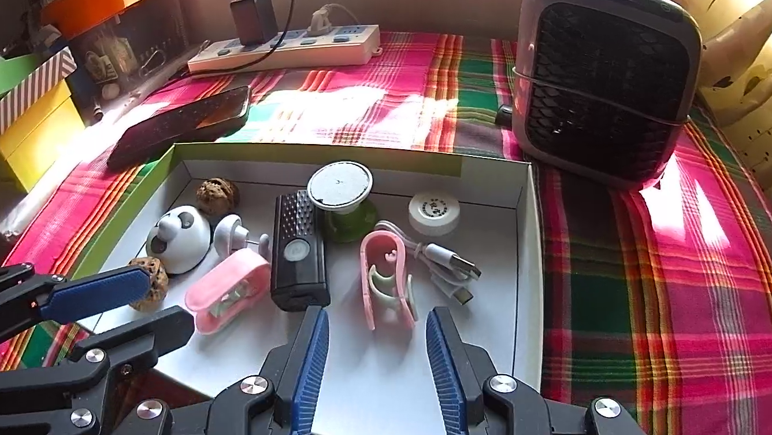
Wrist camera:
### Imagine walking toward the camera from a point far beyond both objects along its line of sight. Which would you reach second, the black remote or the power strip?
The black remote.

### If something struck the pink holder at <240, 279> on its right as seen in the photo, would the pink holder at <240, 279> move toward the edge or the middle of the frame?
The edge.

### Going by the picture, should the plaid cloth at <676, 289> be shifted left or right to make it more off-centre?
Right.

### Is the pink holder at <240, 279> more or less of a hazard to an arm working on the right side of the view than to one on the left?
Less.

